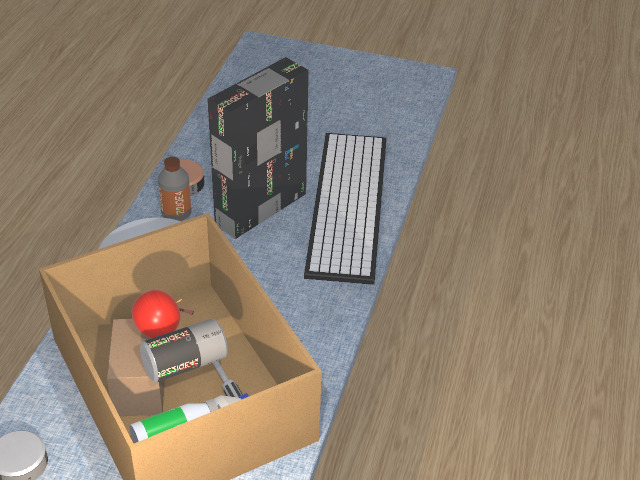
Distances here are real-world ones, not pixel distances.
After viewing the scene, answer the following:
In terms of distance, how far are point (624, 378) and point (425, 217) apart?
74.9 centimetres

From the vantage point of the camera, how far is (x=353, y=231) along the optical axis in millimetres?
2018

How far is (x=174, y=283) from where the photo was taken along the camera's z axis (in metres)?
1.872

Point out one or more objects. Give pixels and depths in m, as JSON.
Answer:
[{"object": "keyboard", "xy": [347, 210], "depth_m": 2.067}, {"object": "bottle", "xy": [174, 190], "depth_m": 1.999}]

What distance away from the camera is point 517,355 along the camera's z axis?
269.1 cm

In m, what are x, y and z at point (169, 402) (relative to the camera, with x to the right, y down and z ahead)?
(-0.245, 0.265, 1.722)

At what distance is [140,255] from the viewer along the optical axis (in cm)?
178.8

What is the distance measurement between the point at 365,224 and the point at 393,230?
5.7 cm

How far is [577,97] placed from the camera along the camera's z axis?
354.1 cm

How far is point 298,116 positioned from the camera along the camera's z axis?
196.9cm

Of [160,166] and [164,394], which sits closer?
[164,394]

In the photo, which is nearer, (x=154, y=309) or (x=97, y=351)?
(x=154, y=309)

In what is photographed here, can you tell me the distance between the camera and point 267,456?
1631 mm

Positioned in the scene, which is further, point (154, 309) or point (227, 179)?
point (227, 179)

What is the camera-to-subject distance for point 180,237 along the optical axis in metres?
1.809

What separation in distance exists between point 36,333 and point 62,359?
0.964 m

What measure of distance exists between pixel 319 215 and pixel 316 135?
0.916 feet

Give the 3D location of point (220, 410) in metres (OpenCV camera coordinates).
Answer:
(-0.142, 0.243, 1.504)
